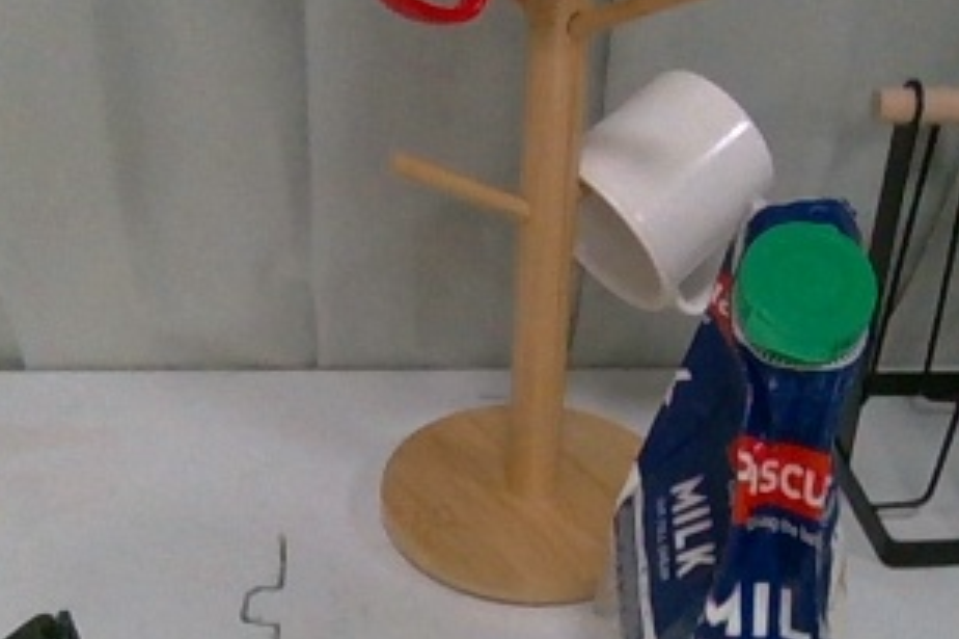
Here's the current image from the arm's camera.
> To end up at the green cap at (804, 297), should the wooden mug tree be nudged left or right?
right
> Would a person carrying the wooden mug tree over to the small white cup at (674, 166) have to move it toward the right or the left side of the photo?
right
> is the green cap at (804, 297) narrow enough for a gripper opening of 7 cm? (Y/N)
Y
